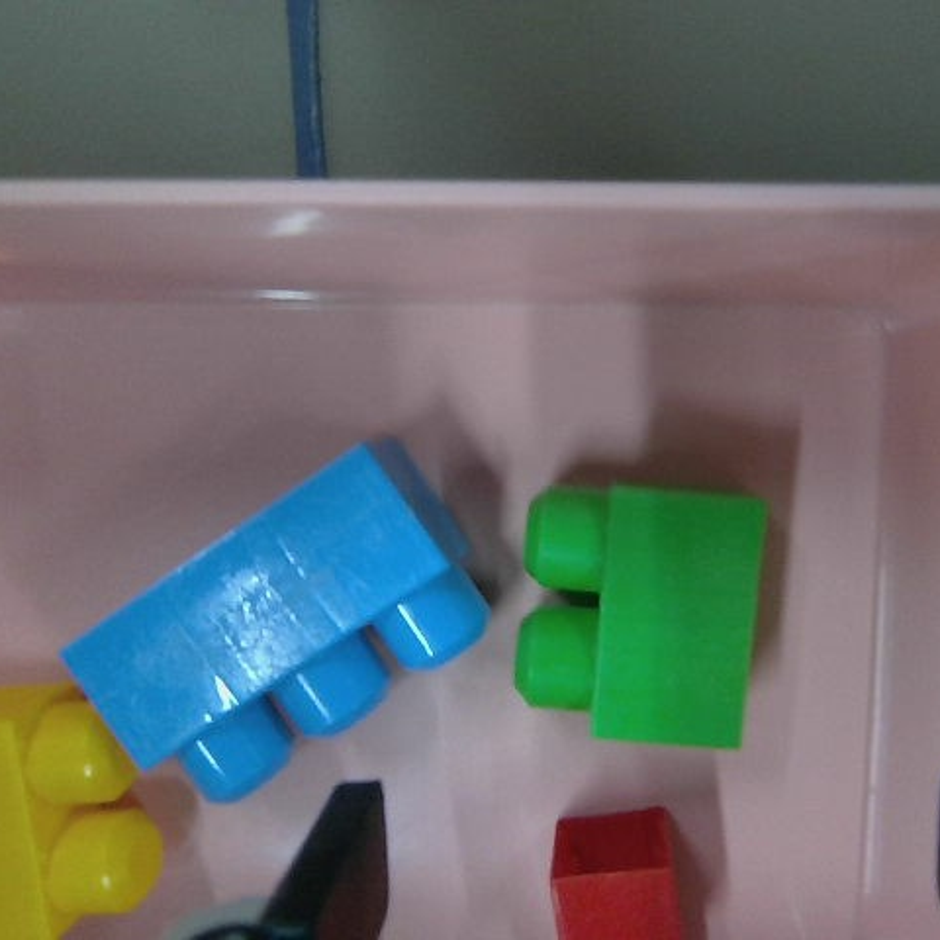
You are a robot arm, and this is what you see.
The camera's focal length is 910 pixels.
what's the in-plane offset to the blue block at (261,621) from the tool tip's line
Answer in a sentence. Answer: The sideways and vertical offset from the gripper's axis to the blue block at (261,621) is 9.2 centimeters left and 1.7 centimeters up.
Distance, please: fingertips to the green block at (657,660). Answer in a sentence. Answer: The separation between the fingertips and the green block at (657,660) measures 6.4 centimeters.
The blue block at (261,621): how far in front of the fingers, along the direction the hand points? Answer in a sentence. Answer: The axial distance from the jaws to the blue block at (261,621) is 6.1 centimeters.
